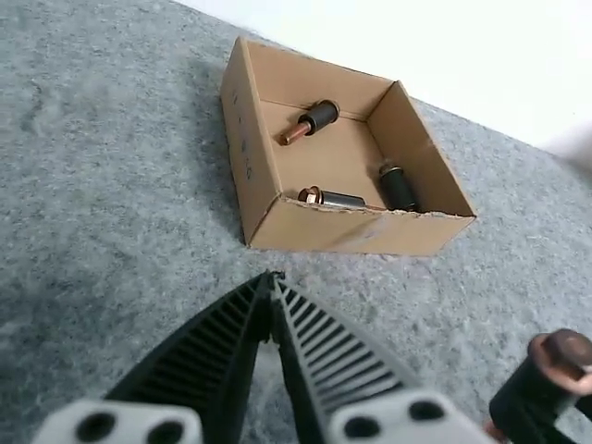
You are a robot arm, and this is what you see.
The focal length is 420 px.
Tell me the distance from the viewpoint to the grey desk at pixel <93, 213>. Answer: 22.2 centimetres
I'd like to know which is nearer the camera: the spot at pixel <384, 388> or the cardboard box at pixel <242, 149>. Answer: the spot at pixel <384, 388>
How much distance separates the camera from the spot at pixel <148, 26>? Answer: 34.6 centimetres
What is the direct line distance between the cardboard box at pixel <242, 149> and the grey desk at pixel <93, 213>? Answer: 9.5 centimetres
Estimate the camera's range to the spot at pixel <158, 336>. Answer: 19.7 centimetres
